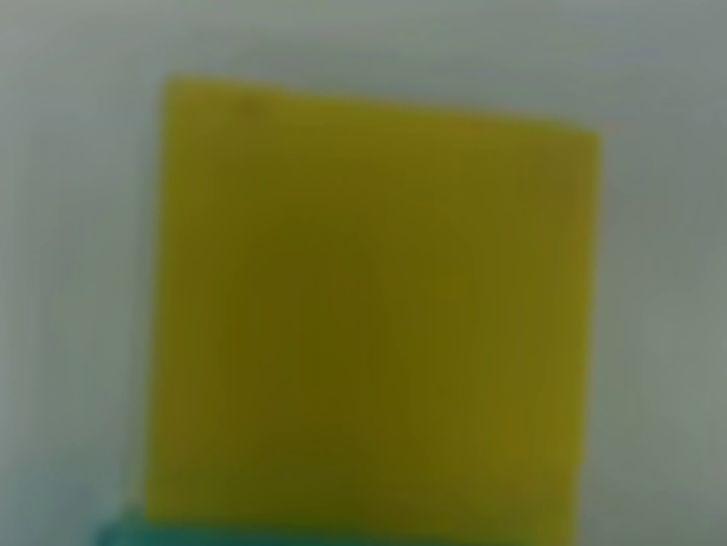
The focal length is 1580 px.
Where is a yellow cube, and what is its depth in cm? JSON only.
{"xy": [372, 304], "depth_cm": 13.9}
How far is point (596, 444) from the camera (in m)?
0.176
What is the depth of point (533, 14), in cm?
17.8
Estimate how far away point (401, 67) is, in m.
0.178
